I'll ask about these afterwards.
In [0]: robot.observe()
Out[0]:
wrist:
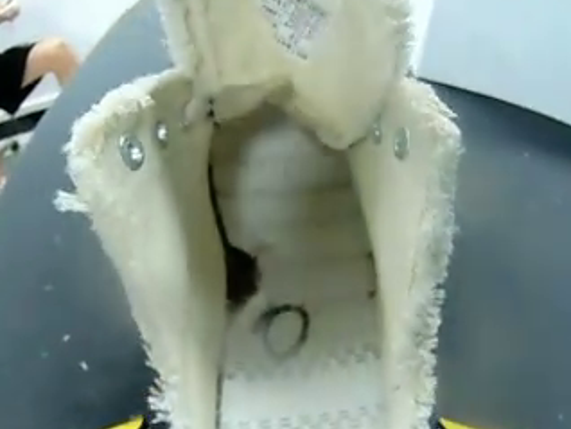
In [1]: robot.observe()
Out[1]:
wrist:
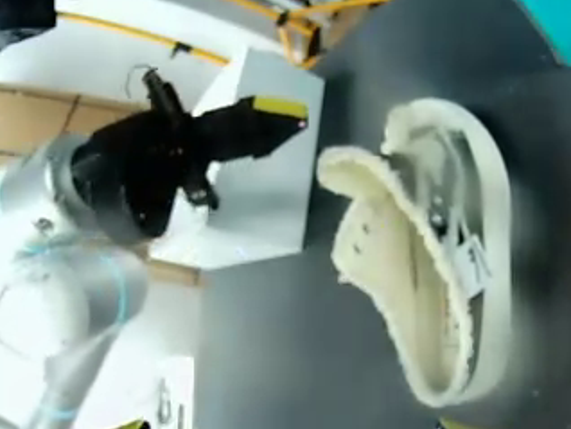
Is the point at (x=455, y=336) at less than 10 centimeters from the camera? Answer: No.
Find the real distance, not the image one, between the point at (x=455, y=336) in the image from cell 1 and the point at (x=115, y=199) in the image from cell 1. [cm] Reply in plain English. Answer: Straight-line distance, the point at (x=455, y=336) in the image from cell 1 to the point at (x=115, y=199) in the image from cell 1: 25.4 centimeters.
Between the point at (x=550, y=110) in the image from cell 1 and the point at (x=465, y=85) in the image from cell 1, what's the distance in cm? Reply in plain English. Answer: The actual distance between the point at (x=550, y=110) in the image from cell 1 and the point at (x=465, y=85) in the image from cell 1 is close to 10.5 centimeters.
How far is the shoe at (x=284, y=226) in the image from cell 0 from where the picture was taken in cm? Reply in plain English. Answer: From the lens, the shoe at (x=284, y=226) in the image from cell 0 is about 18.2 centimeters away.
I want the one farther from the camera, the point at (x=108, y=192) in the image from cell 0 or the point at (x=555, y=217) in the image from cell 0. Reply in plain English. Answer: In terms of distance to the camera, between the point at (x=108, y=192) in the image from cell 0 and the point at (x=555, y=217) in the image from cell 0 the larger belongs to the point at (x=555, y=217) in the image from cell 0.
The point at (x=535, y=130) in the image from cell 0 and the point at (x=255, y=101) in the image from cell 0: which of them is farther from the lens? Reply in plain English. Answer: Of the point at (x=535, y=130) in the image from cell 0 and the point at (x=255, y=101) in the image from cell 0, the one farther from the camera is the point at (x=535, y=130) in the image from cell 0.
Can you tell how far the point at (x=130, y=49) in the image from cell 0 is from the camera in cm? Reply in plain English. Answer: Relative to the camera, the point at (x=130, y=49) in the image from cell 0 sits at a depth of 37.3 centimeters.
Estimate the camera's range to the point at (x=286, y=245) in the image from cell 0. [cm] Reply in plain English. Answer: The photo places the point at (x=286, y=245) in the image from cell 0 at a depth of 17.4 centimeters.
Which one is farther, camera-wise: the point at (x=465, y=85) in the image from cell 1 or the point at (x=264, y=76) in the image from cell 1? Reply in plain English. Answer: Of the point at (x=465, y=85) in the image from cell 1 and the point at (x=264, y=76) in the image from cell 1, the more remote from the camera is the point at (x=264, y=76) in the image from cell 1.
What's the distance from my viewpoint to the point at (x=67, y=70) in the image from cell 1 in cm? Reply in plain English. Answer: The point at (x=67, y=70) in the image from cell 1 appears at a camera distance of 171.6 centimeters.
